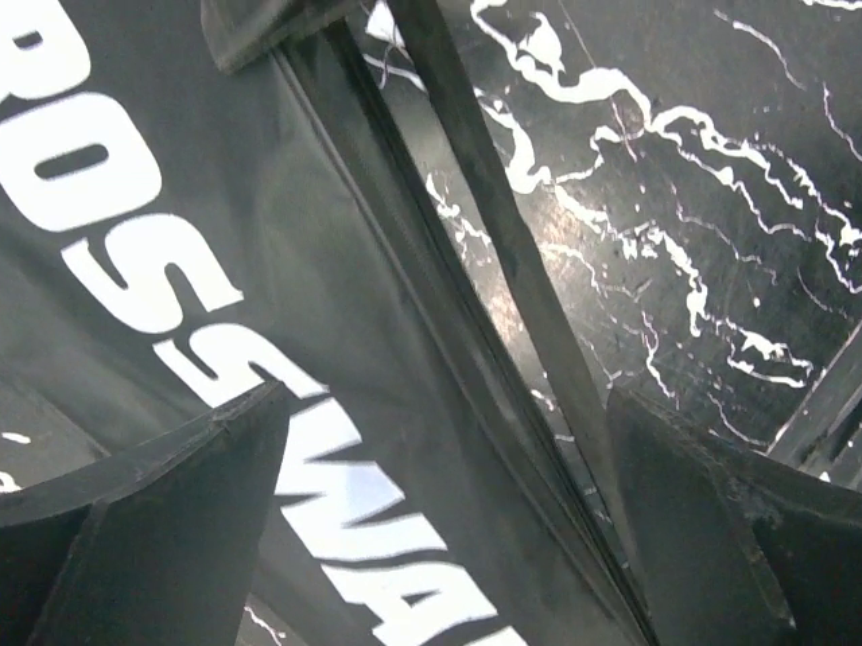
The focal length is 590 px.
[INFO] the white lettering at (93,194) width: 2 inches
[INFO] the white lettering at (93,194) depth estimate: 8 inches
